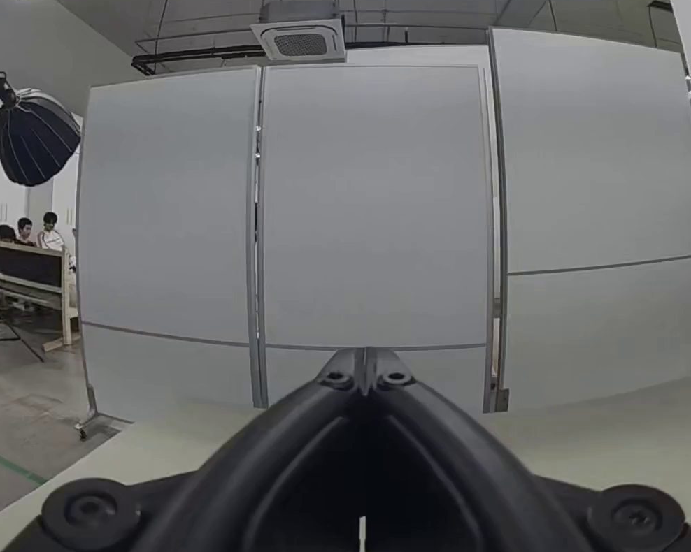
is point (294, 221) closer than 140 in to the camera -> Yes
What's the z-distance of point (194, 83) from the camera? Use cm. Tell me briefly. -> The camera is separated from point (194, 83) by 159.4 cm.
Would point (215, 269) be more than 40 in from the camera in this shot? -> Yes
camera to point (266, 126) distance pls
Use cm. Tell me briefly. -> In this image, the depth of point (266, 126) is roughly 159.6 cm.
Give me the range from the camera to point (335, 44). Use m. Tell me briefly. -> The z-distance from the camera to point (335, 44) is 4.318 m.
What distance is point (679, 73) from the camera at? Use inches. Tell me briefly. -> From the viewpoint of this photo, point (679, 73) is 55.2 in away.
